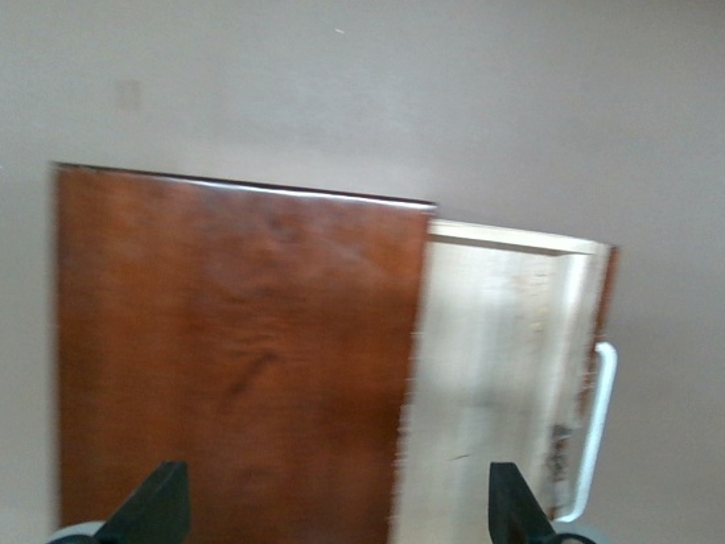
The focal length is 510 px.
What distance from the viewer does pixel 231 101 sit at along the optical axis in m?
0.539

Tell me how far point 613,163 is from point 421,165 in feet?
0.651

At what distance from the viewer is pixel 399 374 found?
13.89 inches

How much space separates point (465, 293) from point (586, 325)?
101mm

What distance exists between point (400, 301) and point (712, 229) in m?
0.396

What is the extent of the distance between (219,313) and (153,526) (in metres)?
0.234

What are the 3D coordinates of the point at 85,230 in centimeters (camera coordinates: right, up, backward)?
(-18.9, 2.8, -35.2)

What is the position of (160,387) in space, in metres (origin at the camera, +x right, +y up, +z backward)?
(-0.144, -0.083, -0.365)

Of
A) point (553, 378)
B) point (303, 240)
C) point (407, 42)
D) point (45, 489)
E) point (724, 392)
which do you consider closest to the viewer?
point (303, 240)

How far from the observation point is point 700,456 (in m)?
0.566

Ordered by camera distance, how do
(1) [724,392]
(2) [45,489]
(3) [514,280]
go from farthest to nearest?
(2) [45,489] → (1) [724,392] → (3) [514,280]

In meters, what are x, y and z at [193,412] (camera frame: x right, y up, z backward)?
(-0.121, -0.101, -0.366)

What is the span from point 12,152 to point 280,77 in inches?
11.96

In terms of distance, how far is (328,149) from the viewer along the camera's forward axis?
1.773 feet

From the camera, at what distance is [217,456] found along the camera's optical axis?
37.0cm

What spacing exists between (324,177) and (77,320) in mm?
278

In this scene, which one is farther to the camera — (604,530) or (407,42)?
(604,530)

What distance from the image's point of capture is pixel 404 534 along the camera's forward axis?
465 millimetres

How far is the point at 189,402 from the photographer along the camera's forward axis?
36.5 cm

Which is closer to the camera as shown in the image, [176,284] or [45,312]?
[176,284]

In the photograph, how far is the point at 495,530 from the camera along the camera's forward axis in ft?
0.456

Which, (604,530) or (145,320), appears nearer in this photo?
(145,320)

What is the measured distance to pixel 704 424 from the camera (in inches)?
22.07
